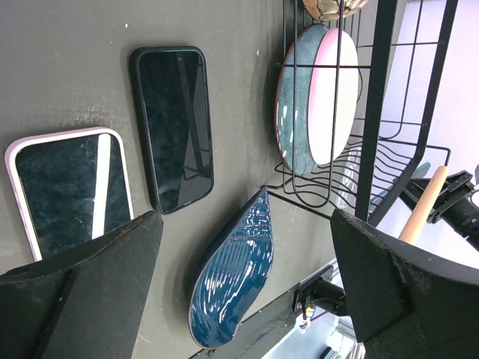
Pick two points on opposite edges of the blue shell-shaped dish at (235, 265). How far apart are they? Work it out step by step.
True span ≈ 17.9 cm
Edges: (194, 338), (269, 209)
Apparent span = √((269 − 194)² + (338 − 209)²) = 149 px
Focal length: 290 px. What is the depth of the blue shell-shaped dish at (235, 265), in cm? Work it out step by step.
Depth = focal length × true span ÷ apparent span = 290 × 17.9 ÷ 149 = 34.8 cm
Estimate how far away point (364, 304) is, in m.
0.106
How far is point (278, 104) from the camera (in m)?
0.347
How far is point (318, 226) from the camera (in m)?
0.638
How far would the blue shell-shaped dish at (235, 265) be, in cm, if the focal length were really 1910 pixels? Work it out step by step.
Depth = focal length × true span ÷ apparent span = 1910 × 17.9 ÷ 149 = 229.5 cm
